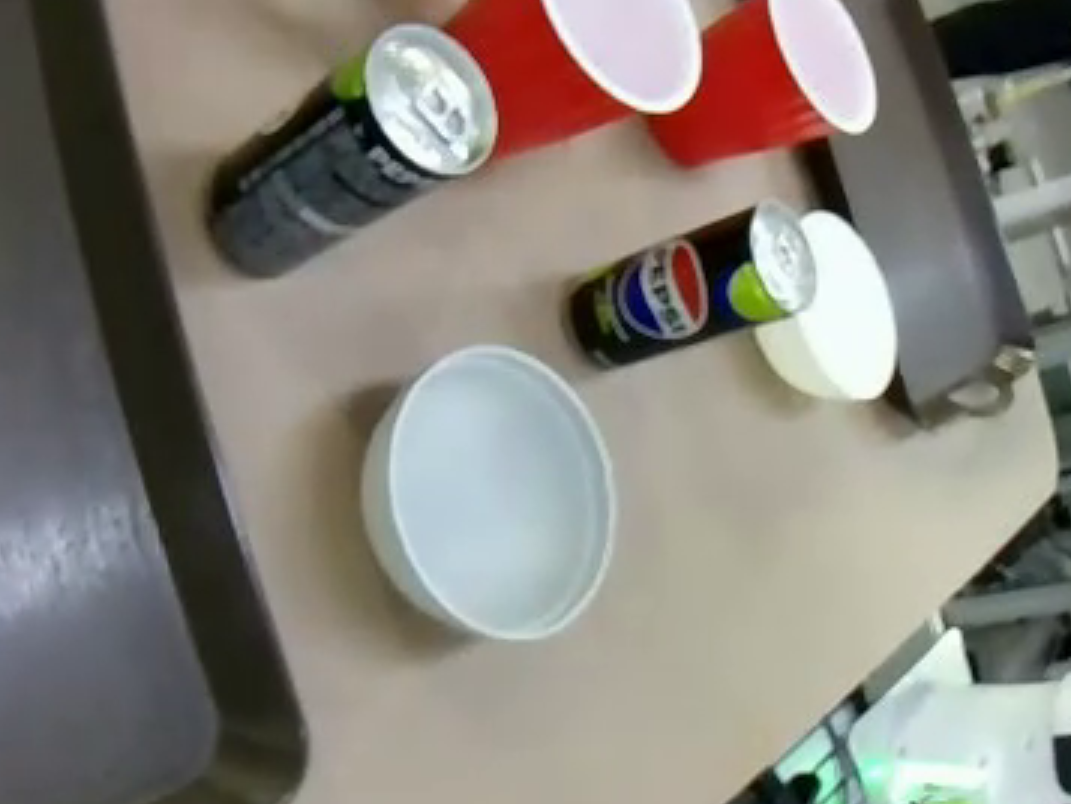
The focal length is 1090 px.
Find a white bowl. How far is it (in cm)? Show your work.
Position in the image: (487, 466)
Endpoints: (489, 346), (489, 637)
Span in pixels = 637 − 346 = 291 px
Real span ≈ 12.1 cm
Distance = focal length × real span / span in pixels = 1090 × 12.1 / 291 = 45.3 cm
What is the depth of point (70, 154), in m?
0.36
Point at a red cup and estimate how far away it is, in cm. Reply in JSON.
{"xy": [787, 61], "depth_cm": 52.4}
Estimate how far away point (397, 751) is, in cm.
43.4
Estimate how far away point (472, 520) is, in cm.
45.3
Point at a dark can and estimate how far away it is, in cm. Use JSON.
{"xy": [400, 121], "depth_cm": 32.9}
